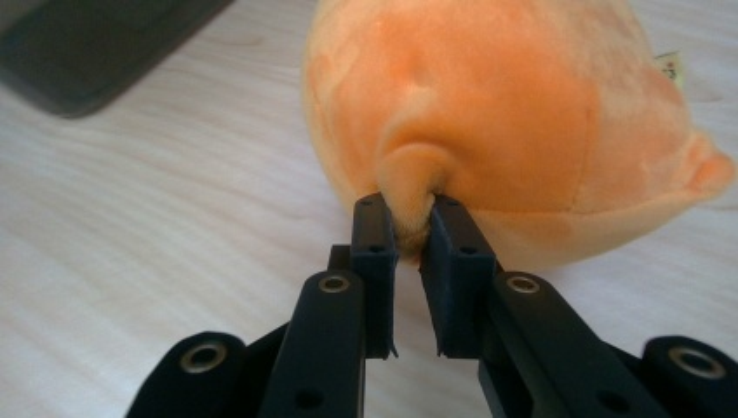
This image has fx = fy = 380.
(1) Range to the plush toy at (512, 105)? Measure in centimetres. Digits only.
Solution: 9.9
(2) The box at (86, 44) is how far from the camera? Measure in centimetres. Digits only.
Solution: 25.2
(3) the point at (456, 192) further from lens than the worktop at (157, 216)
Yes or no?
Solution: No.
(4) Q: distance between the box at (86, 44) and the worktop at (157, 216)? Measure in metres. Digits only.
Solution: 0.154
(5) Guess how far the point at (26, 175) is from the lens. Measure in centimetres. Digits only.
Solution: 20.9
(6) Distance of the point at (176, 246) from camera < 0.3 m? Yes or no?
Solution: Yes.
